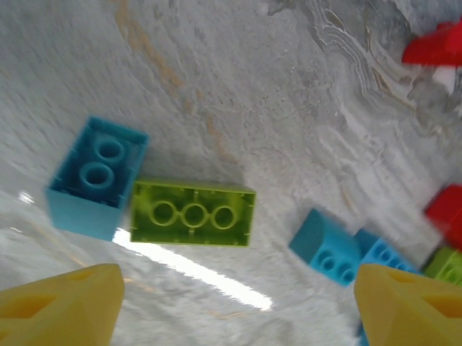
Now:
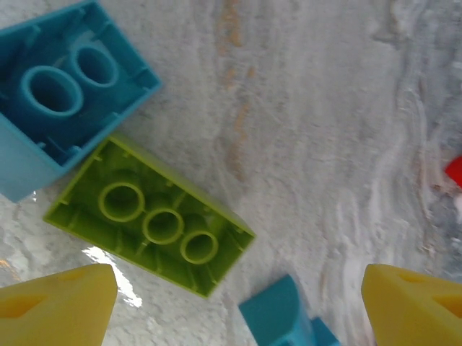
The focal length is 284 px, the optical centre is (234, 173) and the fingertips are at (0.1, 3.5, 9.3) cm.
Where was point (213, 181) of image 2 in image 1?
[217, 173]
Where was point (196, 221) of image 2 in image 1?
[217, 202]
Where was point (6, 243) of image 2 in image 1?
[124, 268]
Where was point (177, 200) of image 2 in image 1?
[195, 196]
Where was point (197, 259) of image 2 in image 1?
[227, 225]
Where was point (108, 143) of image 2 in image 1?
[137, 185]
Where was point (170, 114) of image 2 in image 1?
[166, 148]
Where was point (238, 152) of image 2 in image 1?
[222, 146]
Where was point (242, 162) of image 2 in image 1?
[229, 151]
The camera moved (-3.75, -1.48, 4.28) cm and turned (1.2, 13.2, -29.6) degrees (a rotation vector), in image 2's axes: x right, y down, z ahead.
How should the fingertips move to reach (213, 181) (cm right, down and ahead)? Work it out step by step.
In image 1: (217, 173)
Lens distortion: small
Without the rotation = (217, 173) rotated by (-1.2, -13.2, 29.6) degrees = (153, 153)
Disparity in x = 153 - 213 = -60 px
Pixels from centre = 153 - 234 = -81 px
Depth = (focal length · move right - pixels from centre · move ahead) / disparity = (284 · (-3.75) - (-81) · 4.28) / (-60) = (-1065 - (-346.68)) / (-60) = -718.32 / (-60) = 12.0 cm
Right of the camera = (x - centre x) · depth / focal length = (213 - 234) · 12.0 / 284 = -0.9 cm
Down from the camera = (y - centre y) · depth / focal length = (181 - 173) · 12.0 / 284 = 0.3 cm
Offset = (right, down, depth) - fingertips = (-0.9, 0.3, 12.0) - (0.1, 3.5, 9.3) = (-1.0, -3.2, 2.7) cm
If I closed now, would that point be between the fingertips? no
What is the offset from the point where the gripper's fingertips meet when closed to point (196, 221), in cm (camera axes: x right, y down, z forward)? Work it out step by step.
In image 1: (217, 202)
Lens distortion: small
Without the rotation = (217, 202) rotated by (-1.2, -13.2, 29.6) degrees = (138, 179)
Disparity in x = 138 - 196 = -58 px
Pixels from centre = 138 - 234 = -96 px
Depth = (focal length · move right - pixels from centre · move ahead) / disparity = (284 · (-3.75) - (-96) · 4.28) / (-58) = (-1065 - (-410.88)) / (-58) = -654.12 / (-58) = 11.3 cm
Right of the camera = (x - centre x) · depth / focal length = (196 - 234) · 11.3 / 284 = -1.5 cm
Down from the camera = (y - centre y) · depth / focal length = (221 - 173) · 11.3 / 284 = 1.9 cm
Offset = (right, down, depth) - fingertips = (-1.5, 1.9, 11.3) - (0.1, 3.5, 9.3) = (-1.6, -1.6, 2.0) cm
If I closed now, would that point be between the fingertips? no
